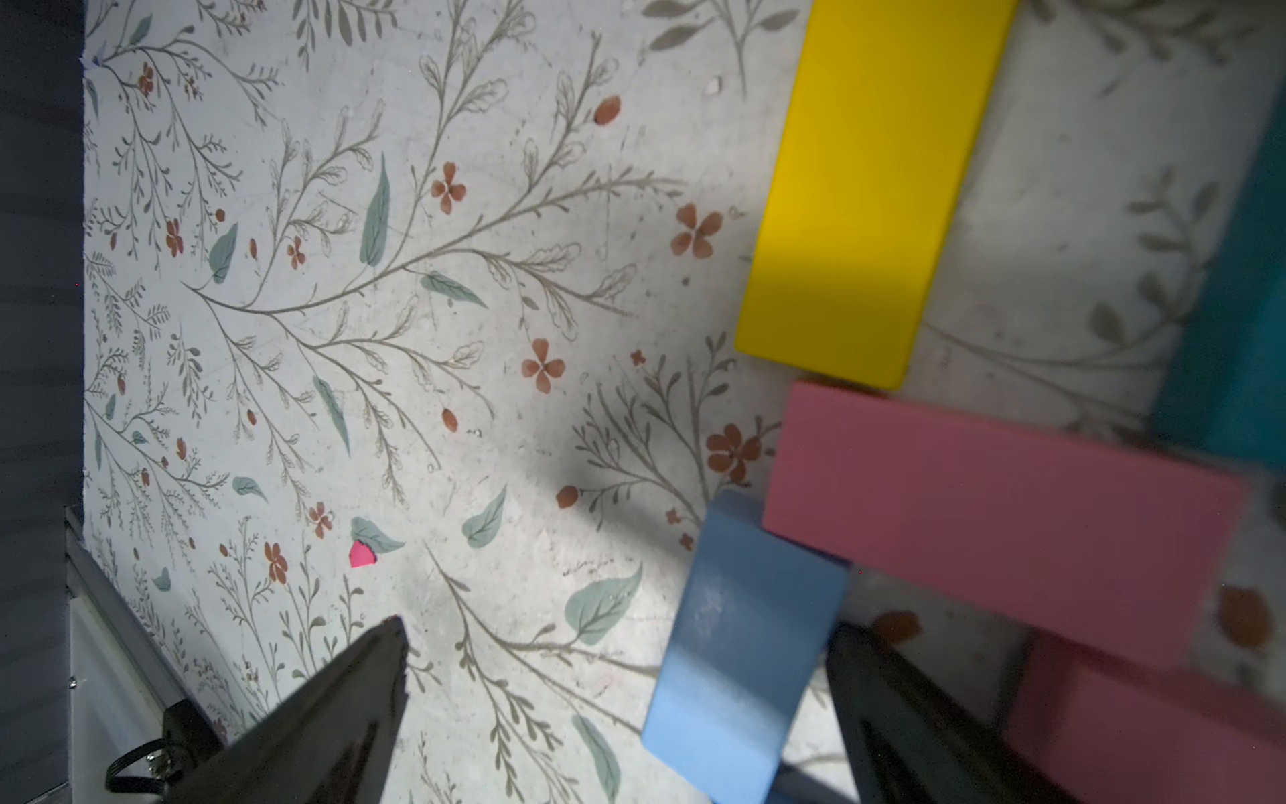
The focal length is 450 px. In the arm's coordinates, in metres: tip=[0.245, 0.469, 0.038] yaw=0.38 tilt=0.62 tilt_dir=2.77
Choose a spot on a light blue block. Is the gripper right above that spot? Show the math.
Light blue block: pixel (765, 590)
Where the gripper would land: (672, 597)
Offset right in the image ≈ 0.026 m
Offset up in the image ≈ 0.013 m
Image right, in the arm's axes = (cos(yaw), sin(yaw)) = (cos(0.38), sin(0.38)) = (0.929, 0.371)
Image up, in the arm's axes = (-sin(yaw), cos(yaw)) = (-0.371, 0.929)
Move = offset right × image right + offset up × image up = 0.026 × (0.929, 0.371) + 0.013 × (-0.371, 0.929) = (0.019, 0.022) m
Target = tip + move = (0.245, 0.469) + (0.019, 0.022) = (0.264, 0.491) m
Distance to move = √(0.019² + 0.022²) = 0.029 m
Lined up (within 0.02 m)? 0.029 ≥ 0.02, so no
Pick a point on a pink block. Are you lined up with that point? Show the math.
Pink block: pixel (1074, 534)
Where the gripper would land: (672, 597)
Offset right in the image ≈ 0.072 m
Offset up in the image ≈ 0.033 m
Image right, in the arm's axes = (cos(yaw), sin(yaw)) = (cos(0.38), sin(0.38)) = (0.929, 0.371)
Image up, in the arm's axes = (-sin(yaw), cos(yaw)) = (-0.371, 0.929)
Move = offset right × image right + offset up × image up = 0.072 × (0.929, 0.371) + 0.033 × (-0.371, 0.929) = (0.055, 0.057) m
Target = tip + move = (0.245, 0.469) + (0.055, 0.057) = (0.300, 0.526) m
Distance to move = √(0.055² + 0.057²) = 0.079 m
Lined up (within 0.02 m)? 0.079 ≥ 0.02, so no
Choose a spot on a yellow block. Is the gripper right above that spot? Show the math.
Yellow block: pixel (899, 62)
Where the gripper would land: (672, 597)
Offset right in the image ≈ 0.047 m
Offset up in the image ≈ 0.103 m
Image right, in the arm's axes = (cos(yaw), sin(yaw)) = (cos(0.38), sin(0.38)) = (0.929, 0.371)
Image up, in the arm's axes = (-sin(yaw), cos(yaw)) = (-0.371, 0.929)
Move = offset right × image right + offset up × image up = 0.047 × (0.929, 0.371) + 0.103 × (-0.371, 0.929) = (0.005, 0.113) m
Target = tip + move = (0.245, 0.469) + (0.005, 0.113) = (0.250, 0.582) m
Distance to move = √(0.005² + 0.113²) = 0.113 m
Lined up (within 0.02 m)? 0.113 ≥ 0.02, so no
